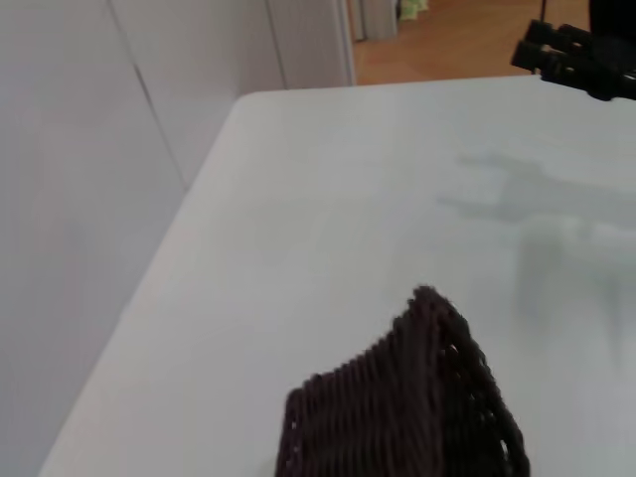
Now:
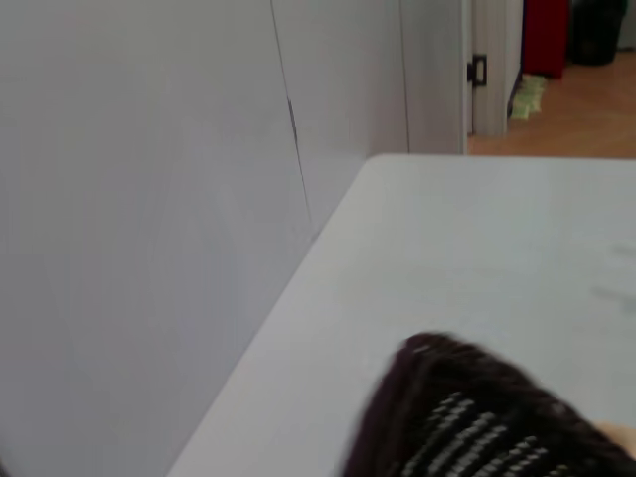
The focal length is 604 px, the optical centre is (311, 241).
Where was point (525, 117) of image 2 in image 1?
[414, 17]
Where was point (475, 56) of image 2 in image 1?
out of view
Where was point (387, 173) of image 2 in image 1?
[256, 112]
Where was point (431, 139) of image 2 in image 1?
[310, 61]
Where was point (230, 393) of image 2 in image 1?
[115, 353]
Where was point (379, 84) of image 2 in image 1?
[239, 20]
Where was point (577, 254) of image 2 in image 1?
[425, 180]
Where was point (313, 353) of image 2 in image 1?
[192, 305]
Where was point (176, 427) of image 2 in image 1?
[63, 396]
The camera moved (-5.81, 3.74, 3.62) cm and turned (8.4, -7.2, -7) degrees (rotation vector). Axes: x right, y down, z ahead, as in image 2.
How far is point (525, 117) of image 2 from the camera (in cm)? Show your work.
In image 1: (414, 17)
Lens distortion: small
With the camera's turn undone = (414, 17) rotated by (-8.4, 7.2, 7) degrees = (510, 126)
Disparity in x = 510 - 525 = -15 px
Pixels from centre = 510 - 311 = 199 px
Depth = (focal length · move right - pixels from centre · move ahead) / disparity = (604 · (-5.81) - 199 · 3.62) / (-15) = (-3509.24 - 720.38) / (-15) = -4229.62 / (-15) = 282.0 cm
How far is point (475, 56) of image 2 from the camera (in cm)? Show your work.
In image 1: out of view, so can't triangulate
Depth by eye ≈ 256.2 cm
